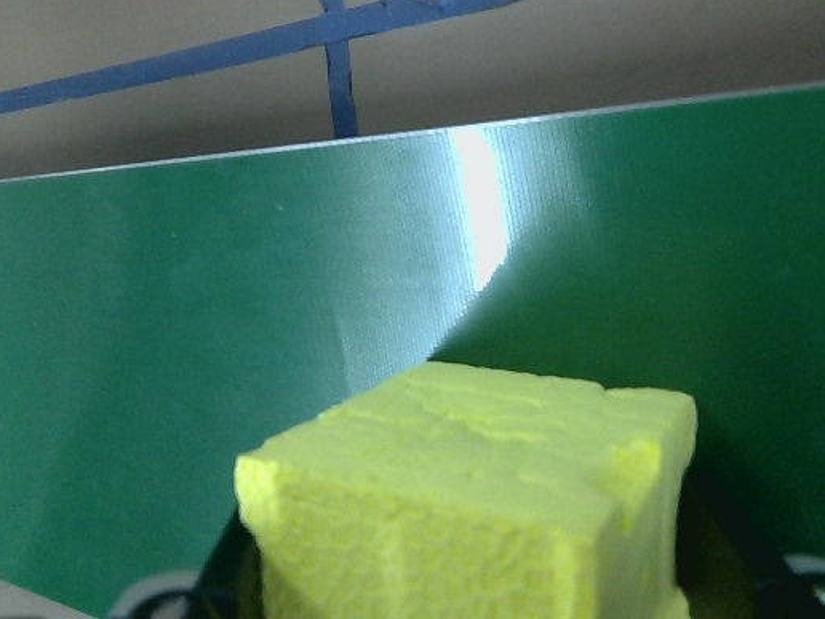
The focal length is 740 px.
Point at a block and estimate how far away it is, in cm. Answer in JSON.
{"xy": [472, 506], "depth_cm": 9.7}
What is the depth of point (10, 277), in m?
0.25
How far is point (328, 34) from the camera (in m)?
0.25
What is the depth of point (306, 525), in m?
0.11
